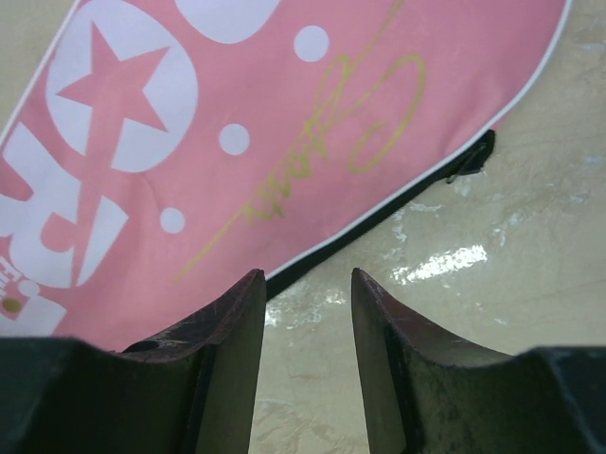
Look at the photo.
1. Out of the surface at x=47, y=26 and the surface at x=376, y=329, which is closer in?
the surface at x=376, y=329
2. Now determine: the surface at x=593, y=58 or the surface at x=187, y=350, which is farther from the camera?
the surface at x=593, y=58
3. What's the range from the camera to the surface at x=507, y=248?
23.9 centimeters
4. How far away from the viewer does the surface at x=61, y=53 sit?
22.1 centimeters
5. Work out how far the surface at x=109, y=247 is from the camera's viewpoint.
24.0 centimeters
